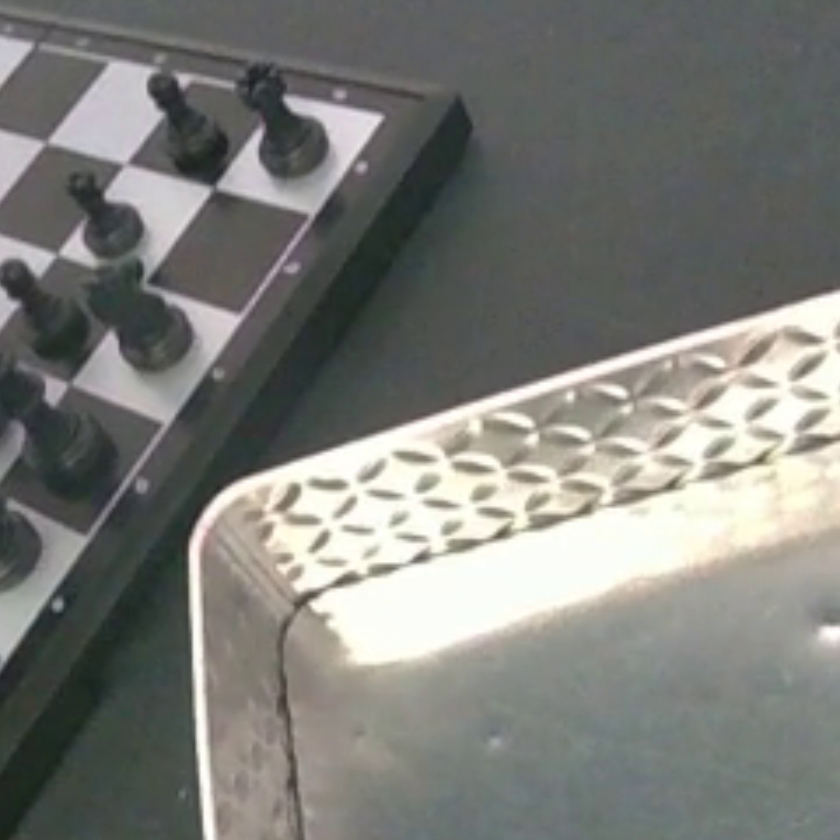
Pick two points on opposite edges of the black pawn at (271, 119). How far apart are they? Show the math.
Real span ≈ 2.7 cm
Endpoints: (242, 82), (312, 170)
Span in pixels = √((312 − 242)² + (170 − 82)²) = 112 px
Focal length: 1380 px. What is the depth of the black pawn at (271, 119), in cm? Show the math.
Distance from the camera = focal length × real span ÷ span in pixels = 1380 × 2.7 ÷ 112 = 33.3 cm
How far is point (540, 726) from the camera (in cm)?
25.5
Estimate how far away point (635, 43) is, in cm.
33.8
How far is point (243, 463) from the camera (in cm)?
31.0
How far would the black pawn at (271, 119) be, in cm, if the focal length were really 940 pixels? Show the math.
Distance from the camera = focal length × real span ÷ span in pixels = 940 × 2.7 ÷ 112 = 22.7 cm
